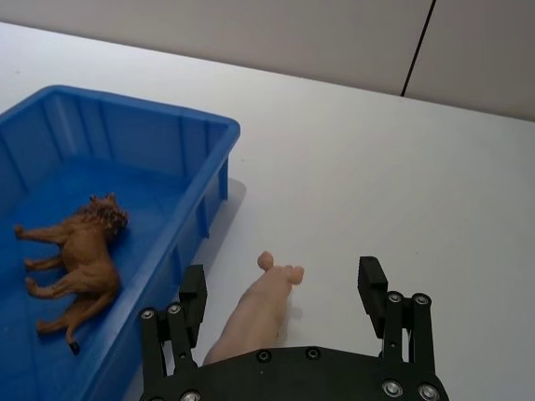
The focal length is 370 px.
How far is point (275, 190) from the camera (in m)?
0.351
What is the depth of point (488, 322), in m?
0.264
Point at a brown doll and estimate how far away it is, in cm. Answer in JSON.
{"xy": [77, 257], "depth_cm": 23.7}
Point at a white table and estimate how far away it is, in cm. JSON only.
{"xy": [422, 196], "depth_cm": 36.4}
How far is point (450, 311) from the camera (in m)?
0.269
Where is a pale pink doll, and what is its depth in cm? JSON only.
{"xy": [255, 303], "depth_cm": 20.6}
